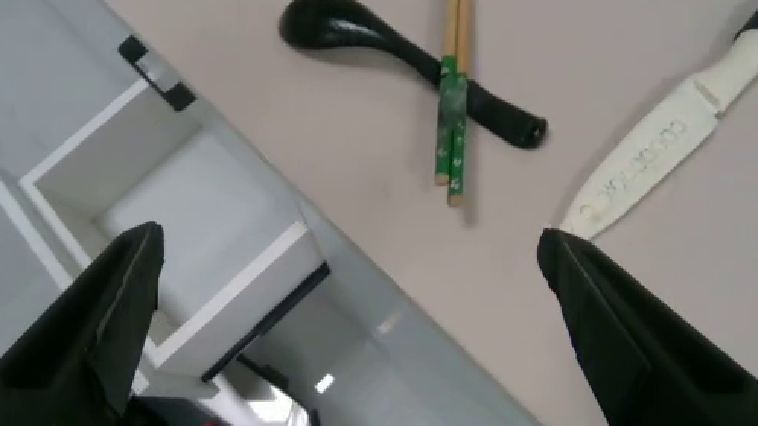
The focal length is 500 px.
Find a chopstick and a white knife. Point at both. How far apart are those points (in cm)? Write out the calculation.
Chopstick: at (463, 49), depth ~ 31.7 cm
White knife: at (673, 130), depth ~ 28.9 cm
Offset in the image plane ~ 12.9 cm
Depth offset = 31.7 - 28.9 = 2.8 cm
Straight-line distance = sqrt(offset in the image plane**2 + depth offset**2) = sqrt(12.9**2 + 2.8**2) = 13.2 cm
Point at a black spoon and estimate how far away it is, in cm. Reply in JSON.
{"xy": [324, 23], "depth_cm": 30.3}
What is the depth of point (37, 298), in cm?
123.0
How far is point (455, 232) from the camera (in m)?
0.288
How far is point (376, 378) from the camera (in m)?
1.035
